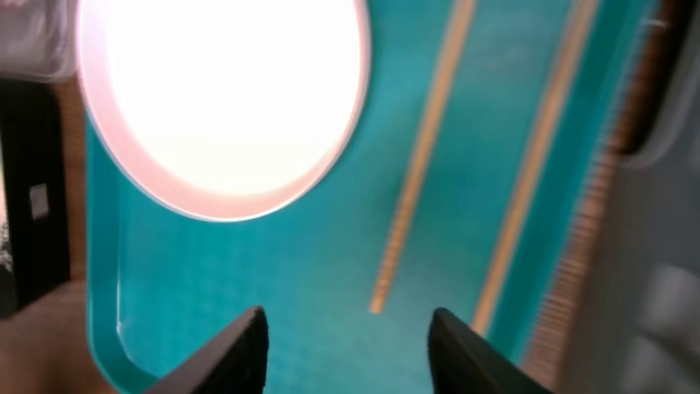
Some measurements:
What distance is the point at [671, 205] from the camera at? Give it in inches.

about 5.3 in

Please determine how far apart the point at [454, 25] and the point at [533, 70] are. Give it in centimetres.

about 4.5 cm

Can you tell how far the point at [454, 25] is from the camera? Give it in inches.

about 7.1 in

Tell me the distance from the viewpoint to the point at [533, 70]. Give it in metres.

about 0.174 m

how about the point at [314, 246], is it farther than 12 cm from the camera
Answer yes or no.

yes

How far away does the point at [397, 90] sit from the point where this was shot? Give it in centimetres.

about 19.4 cm

